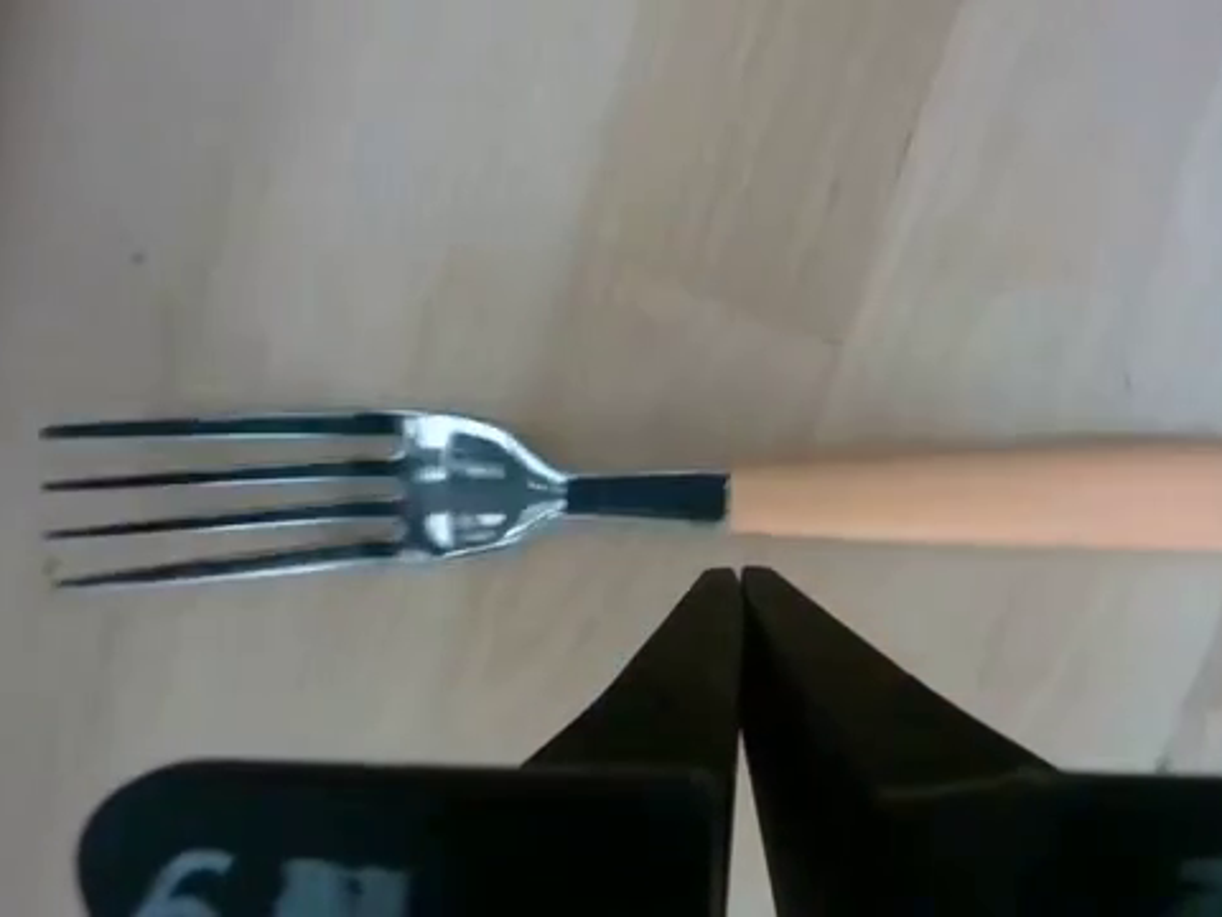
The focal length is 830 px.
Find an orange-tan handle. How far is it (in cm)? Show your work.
Pixel: (1154, 495)
Endpoints: (1037, 544), (1039, 449)
Size in pixels = √((1039 - 1037)² + (544 - 449)²) = 95 px
Physical size ≈ 1.5 cm
Depth = focal length · physical size / size in pixels = 830 · 1.5 / 95 = 13.1 cm
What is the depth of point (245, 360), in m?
0.118
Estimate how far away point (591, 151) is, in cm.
12.3
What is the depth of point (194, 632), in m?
0.122
